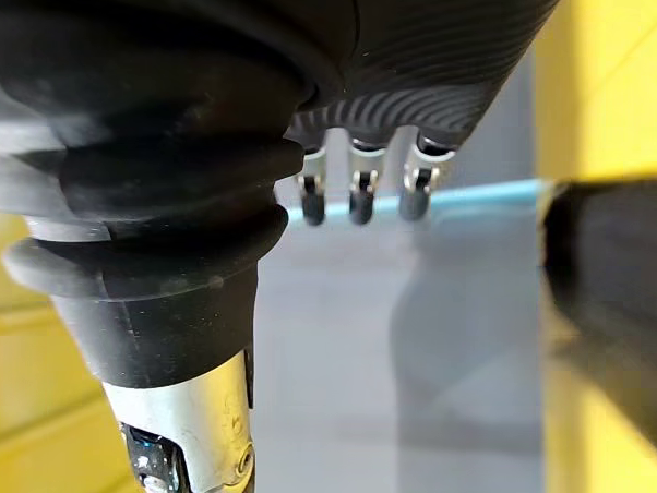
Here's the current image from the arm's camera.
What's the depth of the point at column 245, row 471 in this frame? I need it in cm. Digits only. 8.3
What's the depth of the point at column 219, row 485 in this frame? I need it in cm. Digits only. 8.0
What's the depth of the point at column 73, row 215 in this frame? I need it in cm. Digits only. 4.8
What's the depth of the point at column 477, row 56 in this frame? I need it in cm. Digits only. 7.3
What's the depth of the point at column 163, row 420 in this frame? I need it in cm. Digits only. 7.1
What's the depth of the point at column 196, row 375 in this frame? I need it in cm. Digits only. 6.9
